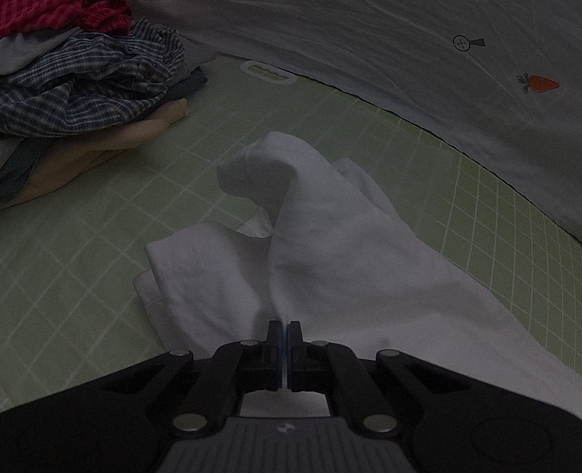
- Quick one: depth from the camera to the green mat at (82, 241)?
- 26.0 cm.
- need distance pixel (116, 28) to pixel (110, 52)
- 6.9 cm.
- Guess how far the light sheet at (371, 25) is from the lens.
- 43.1 cm.
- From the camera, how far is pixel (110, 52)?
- 25.1 cm.
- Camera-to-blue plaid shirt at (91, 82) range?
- 25.8 cm.
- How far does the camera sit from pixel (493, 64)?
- 38.6 cm.
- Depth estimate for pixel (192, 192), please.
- 31.5 cm.
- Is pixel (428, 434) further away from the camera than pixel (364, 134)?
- No.
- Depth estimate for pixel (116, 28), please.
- 28.0 cm.
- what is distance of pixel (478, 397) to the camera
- 6.1 cm.
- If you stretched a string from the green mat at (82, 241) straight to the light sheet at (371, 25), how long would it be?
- 50.6 cm.
